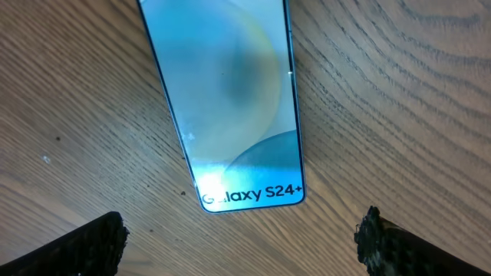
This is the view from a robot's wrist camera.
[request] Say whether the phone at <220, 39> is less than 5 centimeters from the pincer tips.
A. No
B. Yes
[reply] A.
